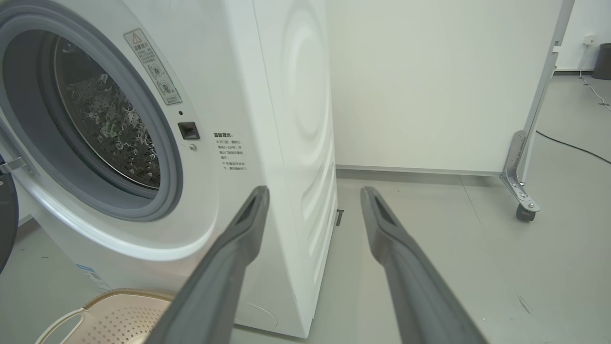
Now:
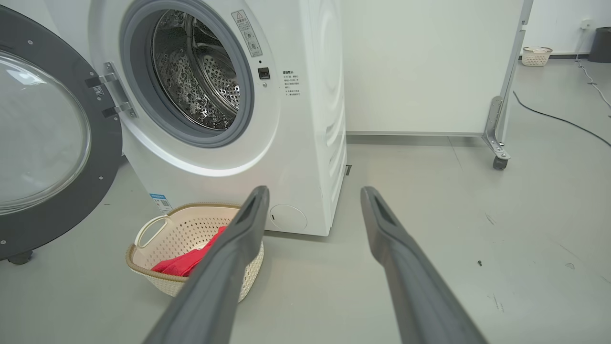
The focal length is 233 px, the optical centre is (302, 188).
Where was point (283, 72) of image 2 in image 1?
[215, 135]
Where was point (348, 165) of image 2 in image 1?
[339, 210]
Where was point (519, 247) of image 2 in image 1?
out of view
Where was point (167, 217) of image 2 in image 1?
[84, 311]
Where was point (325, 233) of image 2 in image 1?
[304, 333]
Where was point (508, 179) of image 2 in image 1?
[536, 235]
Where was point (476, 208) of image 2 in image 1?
[504, 284]
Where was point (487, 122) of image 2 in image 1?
[507, 160]
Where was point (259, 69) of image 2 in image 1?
[181, 125]
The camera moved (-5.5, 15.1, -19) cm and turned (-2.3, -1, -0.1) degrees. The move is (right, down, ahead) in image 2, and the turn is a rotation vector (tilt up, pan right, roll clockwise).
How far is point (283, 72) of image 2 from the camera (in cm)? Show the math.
Same point in image 1: (215, 135)
Lens distortion: small
Without the rotation = (215, 135) rotated by (2.3, 1, 0.1) degrees = (219, 125)
Disparity in x = 219 − 283 = -64 px
Pixels from centre = 219 − 302 = -83 px
Depth = (focal length × move right − pixels from centre × move ahead) ÷ disparity = (233 × (-5.5) − (-83) × (-19)) ÷ (-64) = (-1281.5 − 1577) ÷ (-64) = -2858.5 ÷ (-64) = 44.7 cm
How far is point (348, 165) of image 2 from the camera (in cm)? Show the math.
Same point in image 1: (339, 210)
Lens distortion: small
Without the rotation = (339, 210) rotated by (2.3, 1, 0.1) degrees = (343, 201)
Disparity in y = 201 − 165 = 36 px
Pixels from centre = 201 − 188 = 13 px
Depth = (focal length × move down − pixels from centre × move ahead) ÷ disparity = (233 × 15.1 − 13 × (-19)) ÷ 36 = (3518.3 − (-247)) ÷ 36 = 3765.3 ÷ 36 = 104.6 cm
